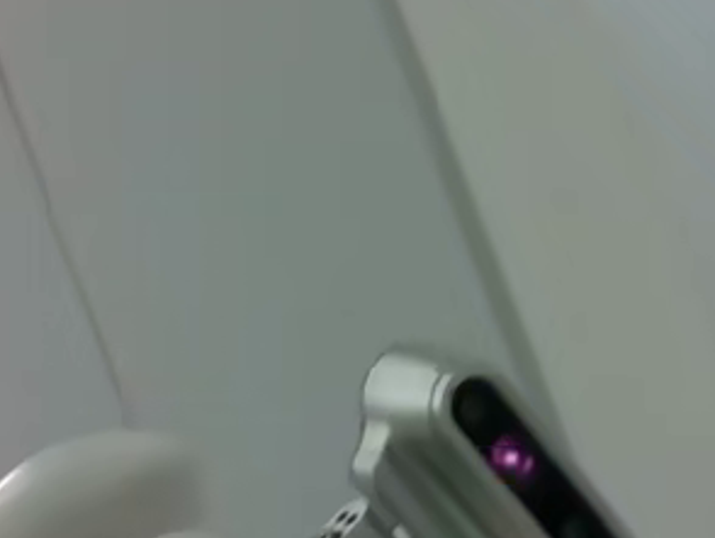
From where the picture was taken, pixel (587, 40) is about 0.933 metres away.
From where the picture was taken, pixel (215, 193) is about 1.343 metres away.
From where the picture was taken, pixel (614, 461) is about 1.143 metres away.
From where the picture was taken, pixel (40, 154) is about 1.344 metres away.
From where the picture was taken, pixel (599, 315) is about 1.074 metres away.
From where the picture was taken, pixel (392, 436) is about 0.401 metres away.
